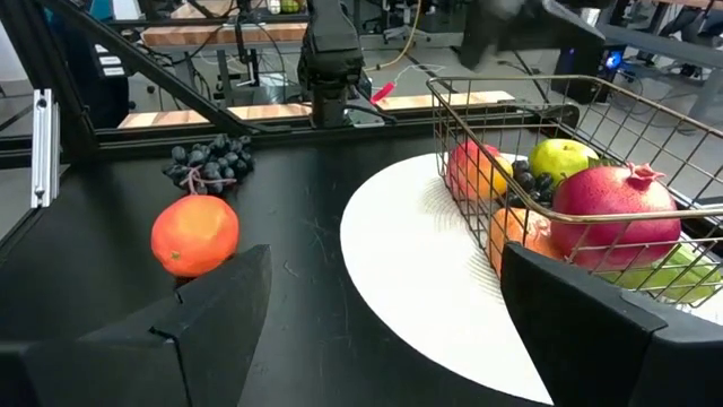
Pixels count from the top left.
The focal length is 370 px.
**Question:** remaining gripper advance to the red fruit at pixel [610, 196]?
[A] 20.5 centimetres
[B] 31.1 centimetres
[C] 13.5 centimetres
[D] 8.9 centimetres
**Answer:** C

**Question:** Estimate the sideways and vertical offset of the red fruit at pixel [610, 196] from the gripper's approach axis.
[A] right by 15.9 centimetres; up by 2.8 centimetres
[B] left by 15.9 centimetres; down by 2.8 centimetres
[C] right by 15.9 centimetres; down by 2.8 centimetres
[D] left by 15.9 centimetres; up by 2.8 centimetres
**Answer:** C

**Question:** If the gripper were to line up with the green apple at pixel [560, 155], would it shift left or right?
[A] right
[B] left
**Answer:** A

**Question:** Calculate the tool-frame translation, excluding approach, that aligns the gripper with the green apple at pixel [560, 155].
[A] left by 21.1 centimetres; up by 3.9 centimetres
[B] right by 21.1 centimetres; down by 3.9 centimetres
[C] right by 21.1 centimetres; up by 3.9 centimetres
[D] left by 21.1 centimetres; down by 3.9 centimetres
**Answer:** B

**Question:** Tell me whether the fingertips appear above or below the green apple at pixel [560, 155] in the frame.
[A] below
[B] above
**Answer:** A

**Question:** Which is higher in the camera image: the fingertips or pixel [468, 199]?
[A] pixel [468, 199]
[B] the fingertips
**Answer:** A

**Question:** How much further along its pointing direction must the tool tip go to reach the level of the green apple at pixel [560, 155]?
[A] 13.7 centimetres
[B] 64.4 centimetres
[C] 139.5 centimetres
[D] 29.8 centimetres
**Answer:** D

